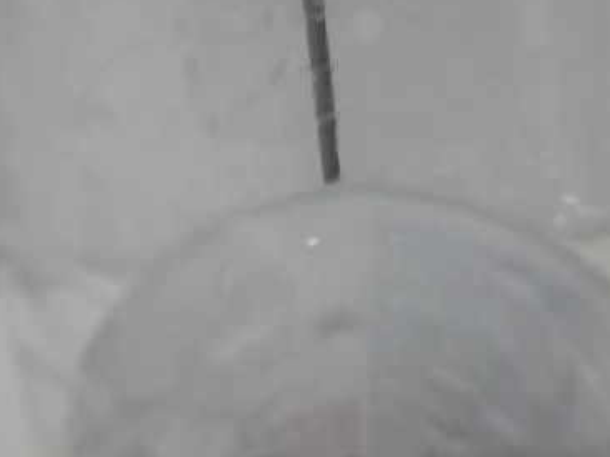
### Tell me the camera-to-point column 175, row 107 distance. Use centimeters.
35.0cm.

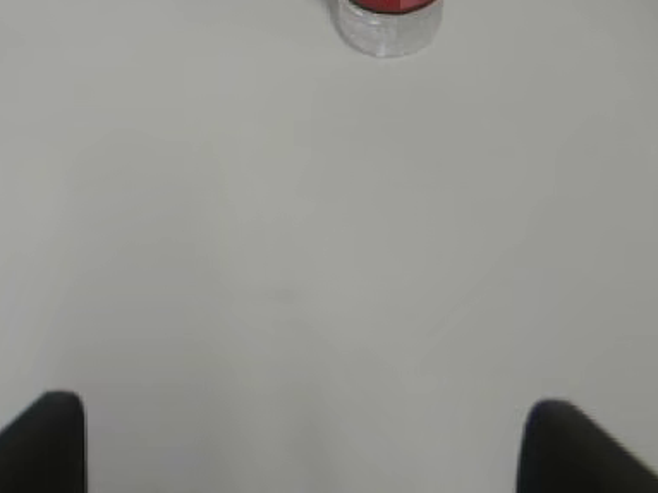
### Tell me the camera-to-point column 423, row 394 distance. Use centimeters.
36.4cm.

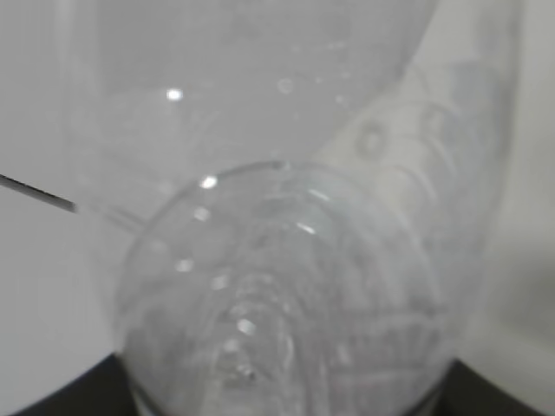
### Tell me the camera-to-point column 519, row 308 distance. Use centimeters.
19.1cm.

